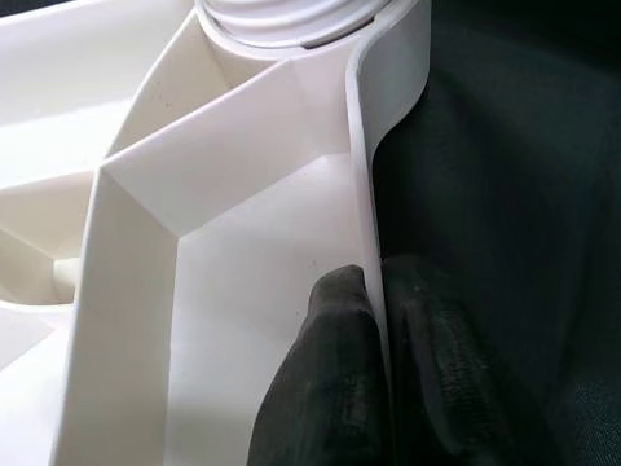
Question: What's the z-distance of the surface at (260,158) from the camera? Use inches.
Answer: 5.2

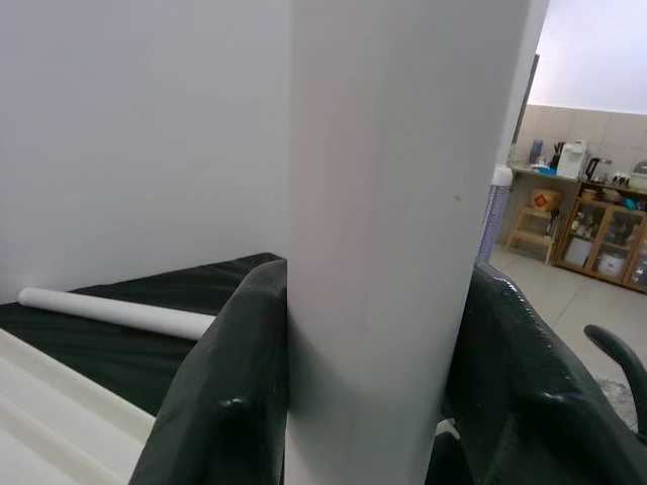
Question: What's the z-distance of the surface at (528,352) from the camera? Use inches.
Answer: 2.3

